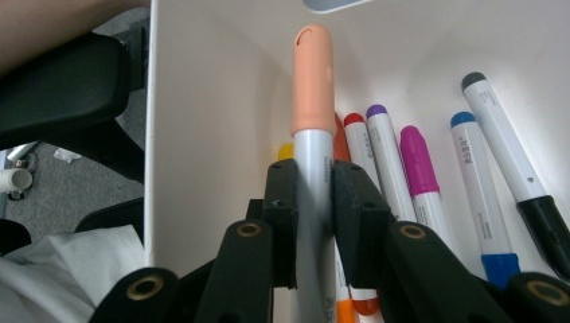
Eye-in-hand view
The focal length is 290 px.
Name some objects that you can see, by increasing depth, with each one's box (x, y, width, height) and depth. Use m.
1. white plastic bin: [145, 0, 425, 277], 0.129 m
2. blue capped marker: [450, 112, 70, 177], 0.159 m
3. black capped marker: [461, 73, 109, 207], 0.163 m
4. magenta capped marker: [401, 125, 55, 127], 0.179 m
5. yellow marker: [278, 143, 16, 17], 0.192 m
6. purple capped marker: [366, 105, 51, 117], 0.194 m
7. orange marker: [333, 113, 18, 49], 0.200 m
8. black office chair: [0, 34, 144, 219], 0.250 m
9. white cloth: [0, 226, 144, 97], 0.310 m

